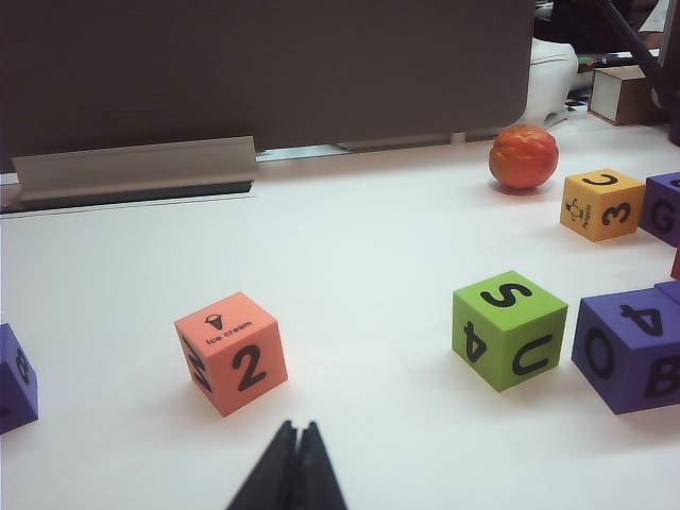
gripper has to go left to reach the orange-red block @ (232, 354)? If something is missing from the image, reply "missing".
Yes.
How far must I push the gripper forward so the fingertips line up with the green block? Measure in centimeters. If something is missing from the image, reply "missing".
16.1 centimeters.
Side of the purple block @ (631, 345) with respect to the end effector: left or right? If something is missing from the image, reply "missing".
Right.
Sideways distance, fingertips to the yellow block @ (602, 205)? Measure in centimeters. If something is missing from the image, reply "missing".
Right 23.9 centimeters.
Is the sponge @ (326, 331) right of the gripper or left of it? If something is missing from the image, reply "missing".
missing
